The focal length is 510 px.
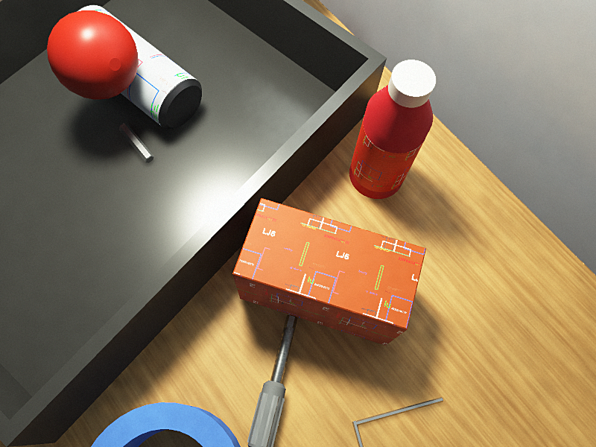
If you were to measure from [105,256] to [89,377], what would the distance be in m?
0.116

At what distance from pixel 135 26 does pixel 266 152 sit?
201 mm

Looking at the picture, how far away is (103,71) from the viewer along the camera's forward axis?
0.401 metres

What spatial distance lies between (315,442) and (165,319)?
0.152 metres

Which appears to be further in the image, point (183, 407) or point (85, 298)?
point (85, 298)

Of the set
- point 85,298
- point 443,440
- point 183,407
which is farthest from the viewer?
point 85,298

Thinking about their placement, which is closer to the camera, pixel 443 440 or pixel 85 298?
pixel 443 440

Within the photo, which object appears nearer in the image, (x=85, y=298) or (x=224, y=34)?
(x=85, y=298)

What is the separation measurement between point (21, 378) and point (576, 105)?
0.526 metres

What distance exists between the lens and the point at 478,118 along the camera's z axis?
1.925 ft

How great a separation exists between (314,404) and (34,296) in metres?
0.247

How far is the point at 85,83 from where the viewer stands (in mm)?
403

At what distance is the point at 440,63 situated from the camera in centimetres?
58.4

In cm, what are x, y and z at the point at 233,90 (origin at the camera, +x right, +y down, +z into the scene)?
(-6.4, -13.1, 50.9)

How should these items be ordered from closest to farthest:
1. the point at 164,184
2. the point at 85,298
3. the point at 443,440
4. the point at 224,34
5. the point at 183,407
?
the point at 183,407, the point at 443,440, the point at 85,298, the point at 164,184, the point at 224,34

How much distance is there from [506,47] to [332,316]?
314 millimetres

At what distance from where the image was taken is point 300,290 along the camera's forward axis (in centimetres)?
36.0

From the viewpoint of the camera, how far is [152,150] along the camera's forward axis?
0.482 m

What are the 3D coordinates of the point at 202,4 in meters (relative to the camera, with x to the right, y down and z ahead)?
(-0.102, -0.233, 0.547)

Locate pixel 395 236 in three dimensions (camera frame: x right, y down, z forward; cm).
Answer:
(8.7, 1.2, 46.2)

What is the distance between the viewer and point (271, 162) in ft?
1.314

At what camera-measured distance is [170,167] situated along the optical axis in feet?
1.560

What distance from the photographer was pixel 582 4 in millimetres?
406
